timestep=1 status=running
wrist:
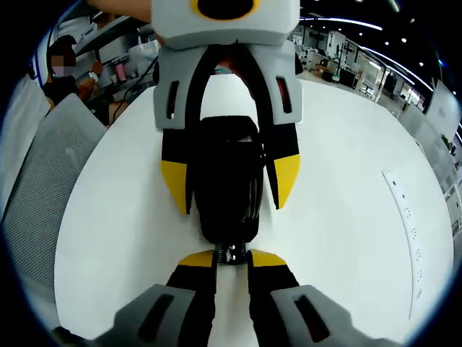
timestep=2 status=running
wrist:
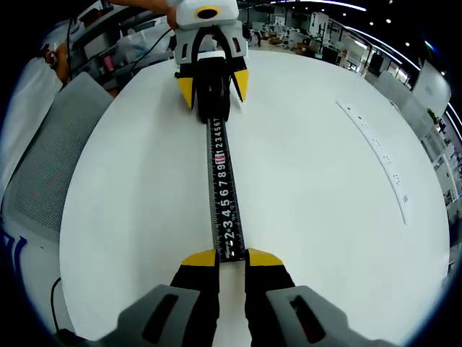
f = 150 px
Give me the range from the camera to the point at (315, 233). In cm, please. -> 13.2 cm
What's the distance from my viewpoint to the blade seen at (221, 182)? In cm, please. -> 14.6 cm
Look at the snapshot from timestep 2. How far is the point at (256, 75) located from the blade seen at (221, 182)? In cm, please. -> 31.2 cm
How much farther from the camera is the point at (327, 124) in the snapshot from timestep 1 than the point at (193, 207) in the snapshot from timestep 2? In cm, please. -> 10.4 cm
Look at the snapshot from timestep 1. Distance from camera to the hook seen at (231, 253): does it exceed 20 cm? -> No
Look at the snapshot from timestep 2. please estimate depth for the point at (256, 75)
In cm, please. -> 30.9 cm
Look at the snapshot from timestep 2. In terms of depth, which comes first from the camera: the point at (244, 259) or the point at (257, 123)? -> The point at (244, 259)
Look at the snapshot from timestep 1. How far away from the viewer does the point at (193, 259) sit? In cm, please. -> 8.5 cm
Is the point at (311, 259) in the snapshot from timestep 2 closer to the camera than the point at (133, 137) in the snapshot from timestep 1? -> Yes
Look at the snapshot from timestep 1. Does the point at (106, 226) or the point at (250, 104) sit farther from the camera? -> The point at (250, 104)
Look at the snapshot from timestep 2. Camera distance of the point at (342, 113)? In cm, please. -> 24.2 cm
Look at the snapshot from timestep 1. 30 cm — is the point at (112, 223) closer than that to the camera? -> Yes
